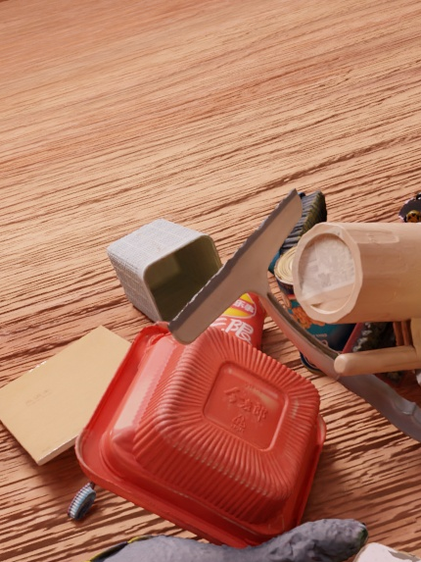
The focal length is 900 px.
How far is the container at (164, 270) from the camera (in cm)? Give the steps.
Opposite edges: (124, 291), (214, 241)
Physical span parallel to the image plane: about 11.5 cm
Span in pixels = sqrt((214 - 124)^2 + (291 - 241)^2) = 103 px
Distance from the camera = focal length * physical span / span in pixels = 900 * 11.5 / 103 = 100.5 cm
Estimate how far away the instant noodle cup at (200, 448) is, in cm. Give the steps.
Opposite edges: (107, 387), (311, 488)
Physical span parallel to the image plane: about 17.8 cm
Span in pixels = sqrt((311 - 107)^2 + (488 - 387)^2) = 228 px
Distance from the camera = focal length * physical span / span in pixels = 900 * 17.8 / 228 = 70.3 cm
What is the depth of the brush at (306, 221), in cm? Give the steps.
Opposite edges: (307, 194), (273, 273)
Physical span parallel to the image plane: about 10.0 cm
Span in pixels = sqrt((307 - 273)^2 + (273 - 194)^2) = 86 px
Distance from the camera = focal length * physical span / span in pixels = 900 * 10.0 / 86 = 104.7 cm
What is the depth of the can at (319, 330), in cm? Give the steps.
Opposite edges: (274, 262), (345, 350)
Physical span parallel to the image plane: about 10.9 cm
Span in pixels = sqrt((345 - 274)^2 + (350 - 262)^2) = 113 px
Distance from the camera = focal length * physical span / span in pixels = 900 * 10.9 / 113 = 86.8 cm
